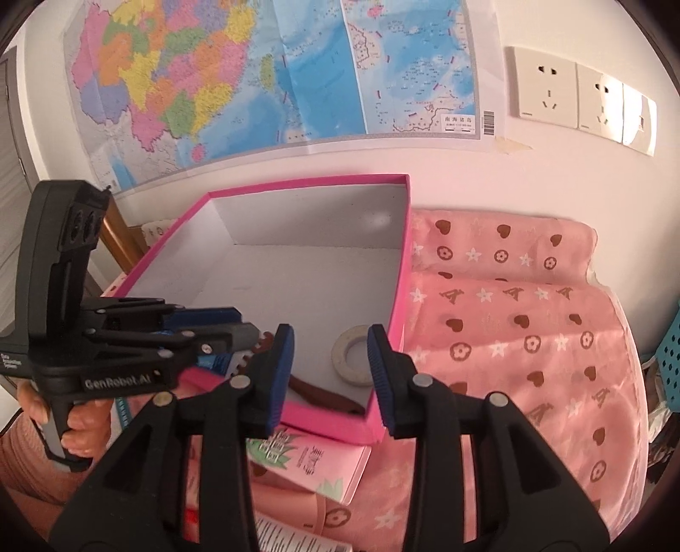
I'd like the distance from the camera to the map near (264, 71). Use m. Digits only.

0.249

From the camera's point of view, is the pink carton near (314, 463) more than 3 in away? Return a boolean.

true

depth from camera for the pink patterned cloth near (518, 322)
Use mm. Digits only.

217

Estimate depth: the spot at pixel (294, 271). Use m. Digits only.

0.342

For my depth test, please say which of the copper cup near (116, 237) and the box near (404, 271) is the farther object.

copper cup

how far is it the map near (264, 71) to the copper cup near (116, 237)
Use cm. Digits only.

44.4

